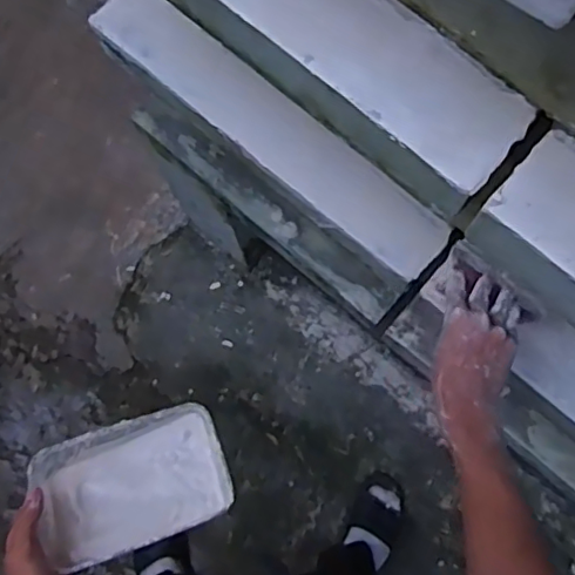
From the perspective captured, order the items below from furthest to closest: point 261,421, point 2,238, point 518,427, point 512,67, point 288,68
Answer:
point 2,238 > point 261,421 > point 518,427 > point 288,68 > point 512,67

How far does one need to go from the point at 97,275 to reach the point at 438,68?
1.240m

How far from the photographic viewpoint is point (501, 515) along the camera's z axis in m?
0.517

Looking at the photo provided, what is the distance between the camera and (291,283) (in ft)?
5.061

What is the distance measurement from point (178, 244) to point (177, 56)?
816mm

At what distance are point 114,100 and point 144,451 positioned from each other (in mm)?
1335

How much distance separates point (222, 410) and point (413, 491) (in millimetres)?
456

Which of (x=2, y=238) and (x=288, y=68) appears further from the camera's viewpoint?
(x=2, y=238)

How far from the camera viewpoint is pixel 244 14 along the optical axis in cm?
53.9

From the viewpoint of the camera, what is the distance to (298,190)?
810mm

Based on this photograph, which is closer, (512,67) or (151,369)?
(512,67)

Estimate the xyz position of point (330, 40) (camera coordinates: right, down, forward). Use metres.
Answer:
(0.034, -0.195, 0.530)

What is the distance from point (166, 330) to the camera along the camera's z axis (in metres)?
1.566

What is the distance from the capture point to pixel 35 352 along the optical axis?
1.573 m

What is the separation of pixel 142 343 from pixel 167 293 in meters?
0.129

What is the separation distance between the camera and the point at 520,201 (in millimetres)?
493

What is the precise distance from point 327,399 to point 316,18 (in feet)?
3.521

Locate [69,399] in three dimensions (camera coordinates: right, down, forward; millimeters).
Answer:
(-505, 261, 1551)

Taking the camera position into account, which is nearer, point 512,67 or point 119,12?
point 512,67

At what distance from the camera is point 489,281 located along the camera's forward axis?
0.703 m

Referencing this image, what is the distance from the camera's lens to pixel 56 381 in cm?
156.3

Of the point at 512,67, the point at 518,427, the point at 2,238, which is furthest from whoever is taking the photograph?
the point at 2,238

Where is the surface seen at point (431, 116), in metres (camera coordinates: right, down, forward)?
(0.110, -0.130, 0.510)
